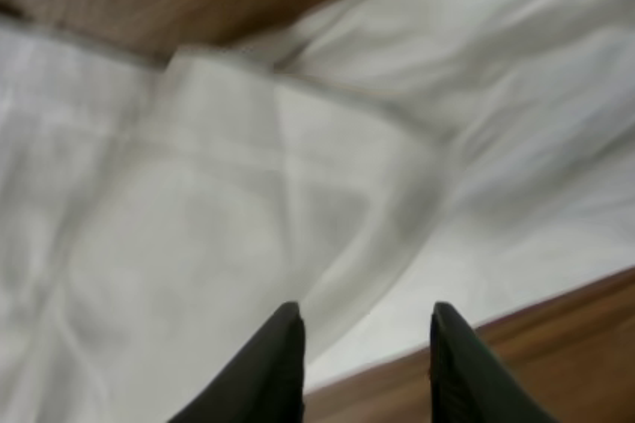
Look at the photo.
In the tool frame, the up-or-down offset from the tool line to the white cloth at (x=605, y=47) is 3.2 centimetres up.
The off-center distance of the white cloth at (x=605, y=47) from the gripper centerline is 8.0 centimetres to the right.
Counting only the direction the gripper points, the white cloth at (x=605, y=47) is ahead of the jaw tips by 9.2 centimetres.
